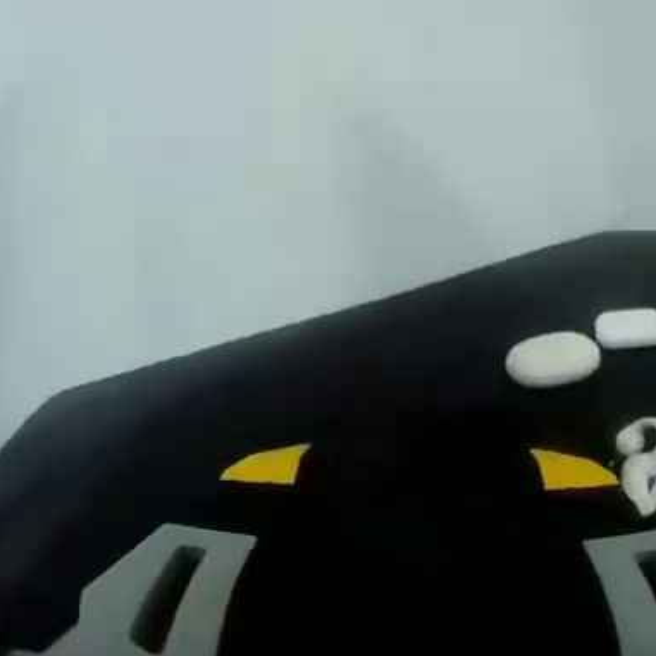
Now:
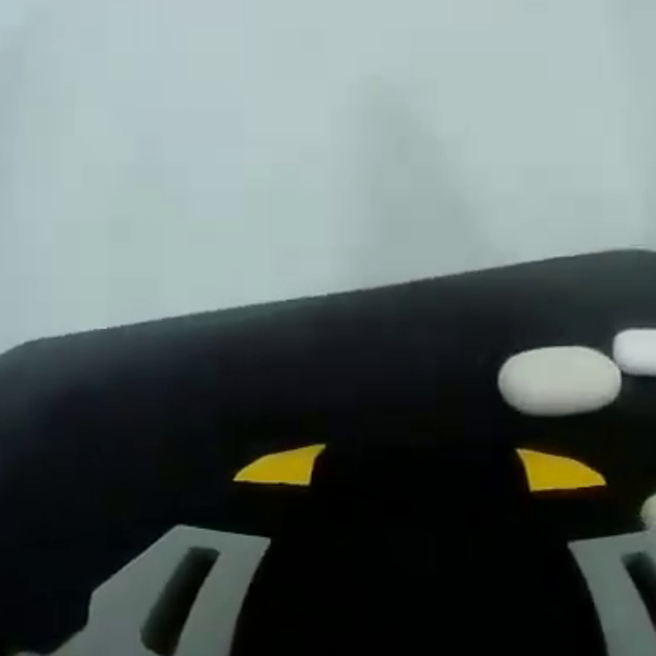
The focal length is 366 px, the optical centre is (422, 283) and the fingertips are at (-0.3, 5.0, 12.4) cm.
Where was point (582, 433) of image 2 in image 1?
[572, 397]
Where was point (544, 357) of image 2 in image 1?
[537, 343]
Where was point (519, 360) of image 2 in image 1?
[517, 349]
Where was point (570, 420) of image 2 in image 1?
[558, 391]
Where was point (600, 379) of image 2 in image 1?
[583, 356]
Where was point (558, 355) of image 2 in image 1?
[548, 340]
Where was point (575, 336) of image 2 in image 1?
[562, 322]
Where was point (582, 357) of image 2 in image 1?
[568, 339]
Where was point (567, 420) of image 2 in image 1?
[555, 391]
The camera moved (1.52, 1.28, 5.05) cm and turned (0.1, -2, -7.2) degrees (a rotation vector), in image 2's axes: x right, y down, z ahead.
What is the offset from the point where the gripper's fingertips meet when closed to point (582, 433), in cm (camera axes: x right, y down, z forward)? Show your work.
Match in image 1: (572, 397)
Lens distortion: large, but it mostly cancels out here
Without the rotation = (572, 397) rotated by (-0.1, 2, 7.2) degrees = (571, 418)
Disparity in y = 418 - 433 = -15 px
Pixels from centre = 418 - 283 = 135 px
Depth = (focal length * move down - pixels from centre * move ahead) / disparity = (366 * 1.28 - 135 * 5.05) / (-15) = (468.48 - 681.75) / (-15) = -213.27 / (-15) = 14.2 cm
Right of the camera ~ 7.1 cm
Down from the camera ~ 6.7 cm
Offset = (right, down, depth) - fingertips = (7.1, 6.7, 14.2) - (-0.3, 5.0, 12.4) = (7.4, 1.7, 1.8) cm
Between the fingers? no
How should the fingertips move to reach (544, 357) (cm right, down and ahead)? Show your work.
Match in image 1: (537, 343)
Lens distortion: small
Without the rotation = (537, 343) rotated by (-0.1, 2, 7.2) degrees = (543, 359)
Disparity in y = 359 - 357 = 2 px, too small to triangulate
Estimated depth ~ 17.3 cm
Right of the camera ~ 6.1 cm
Down from the camera ~ 3.7 cm
Offset = (right, down, depth) - fingertips = (6.1, 3.7, 17.3) - (-0.3, 5.0, 12.4) = (6.4, -1.3, 4.9) cm
Between the fingers? no
